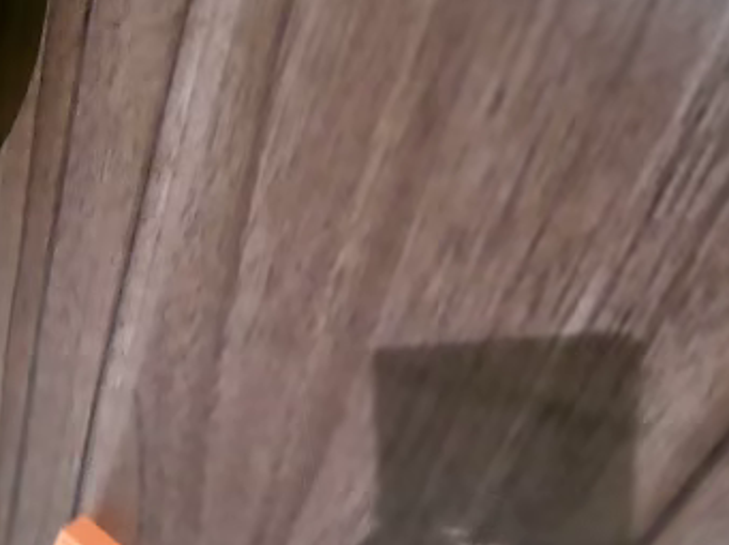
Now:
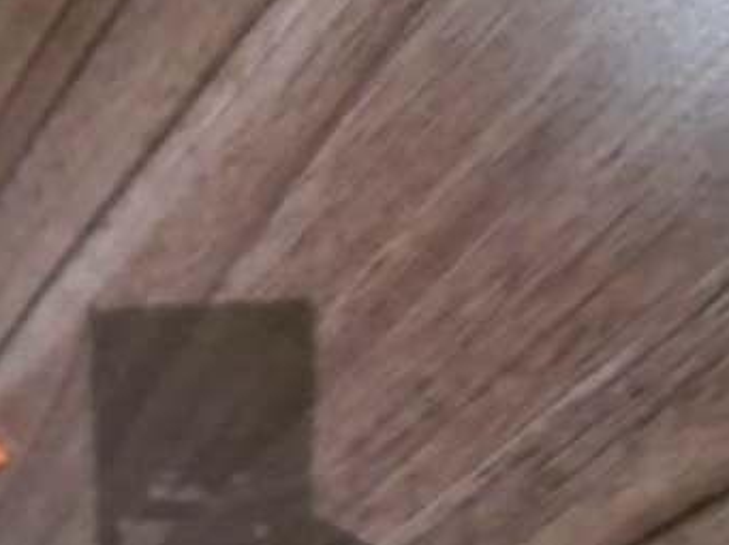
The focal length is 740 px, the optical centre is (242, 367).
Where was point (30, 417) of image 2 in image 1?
[125, 506]
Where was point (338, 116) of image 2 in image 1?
[255, 161]
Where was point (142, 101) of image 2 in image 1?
[109, 212]
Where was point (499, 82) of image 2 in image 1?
[371, 75]
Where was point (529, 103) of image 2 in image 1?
[404, 83]
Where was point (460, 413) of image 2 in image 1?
[465, 392]
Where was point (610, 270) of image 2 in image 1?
[545, 206]
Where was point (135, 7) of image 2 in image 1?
[78, 139]
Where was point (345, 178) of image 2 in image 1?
[281, 212]
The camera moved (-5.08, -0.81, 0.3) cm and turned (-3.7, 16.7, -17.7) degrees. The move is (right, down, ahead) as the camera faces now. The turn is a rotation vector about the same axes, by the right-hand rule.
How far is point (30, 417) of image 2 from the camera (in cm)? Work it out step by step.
Match in image 1: (125, 506)
Lens distortion: small
Corrected for the turn = (125, 506) rotated by (3.7, -16.7, 17.7) degrees = (-143, 388)
Shift in x = -143 - 30 = -173 px
Pixels from centre = -143 - 242 = -385 px
Depth = (focal length * move right - pixels from centre * move ahead) / shift = (740 * (-5.08) - (-385) * 0.3) / (-173) = (-3759.2 - (-115.5)) / (-173) = -3643.7 / (-173) = 21.1 cm
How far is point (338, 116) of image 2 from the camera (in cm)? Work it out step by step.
Match in image 1: (255, 161)
Lens distortion: small
Corrected for the turn = (255, 161) rotated by (3.7, -16.7, 17.7) degrees = (110, 83)
Shift in x = 110 - 338 = -228 px
Pixels from centre = 110 - 242 = -132 px
Depth = (focal length * move right - pixels from centre * move ahead) / shift = (740 * (-5.08) - (-132) * 0.3) / (-228) = (-3759.2 - (-39.6)) / (-228) = -3719.6 / (-228) = 16.3 cm
